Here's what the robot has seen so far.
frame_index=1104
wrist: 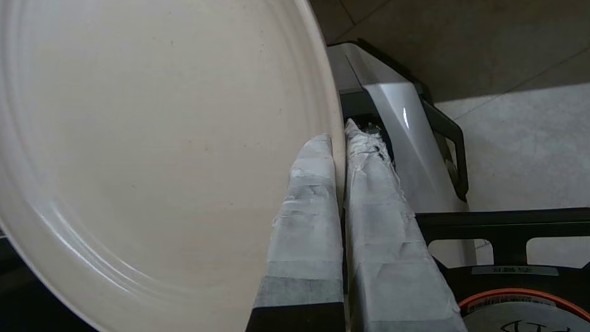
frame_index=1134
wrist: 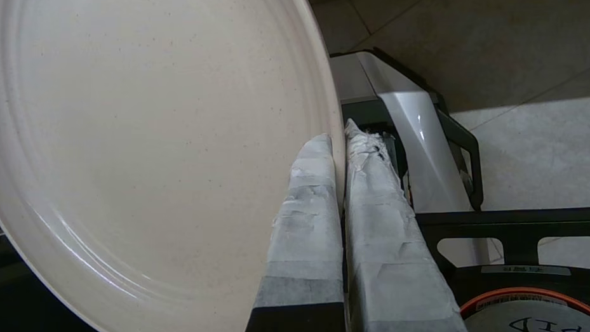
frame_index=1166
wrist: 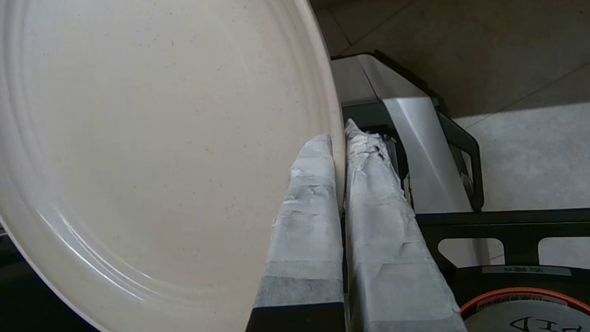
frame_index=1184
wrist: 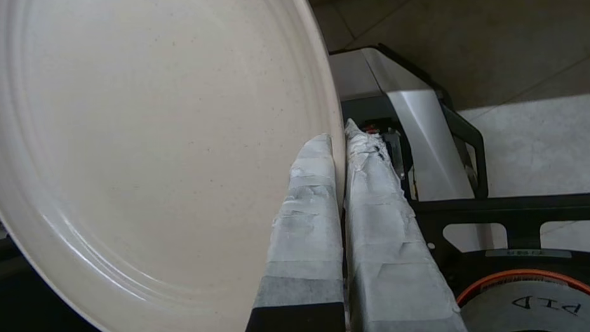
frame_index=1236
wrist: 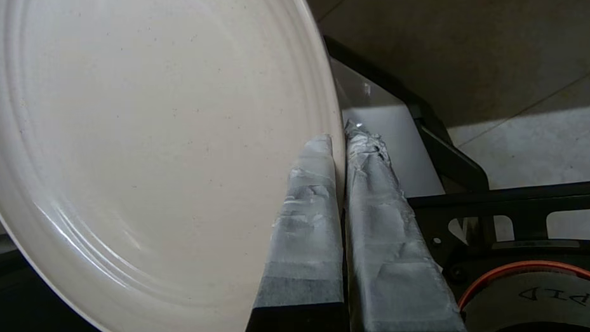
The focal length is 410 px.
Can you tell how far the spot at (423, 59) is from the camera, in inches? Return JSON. {"value_in": 28.5}
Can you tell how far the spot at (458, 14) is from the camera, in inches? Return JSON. {"value_in": 26.6}
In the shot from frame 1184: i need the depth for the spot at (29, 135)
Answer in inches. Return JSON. {"value_in": 9.5}
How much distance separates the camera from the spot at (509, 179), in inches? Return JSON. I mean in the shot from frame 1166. {"value_in": 40.3}
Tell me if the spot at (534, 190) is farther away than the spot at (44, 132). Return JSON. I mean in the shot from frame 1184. {"value": true}
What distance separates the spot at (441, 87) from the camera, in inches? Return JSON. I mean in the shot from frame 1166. {"value_in": 40.5}
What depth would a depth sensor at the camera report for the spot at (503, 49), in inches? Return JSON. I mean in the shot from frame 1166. {"value_in": 37.1}
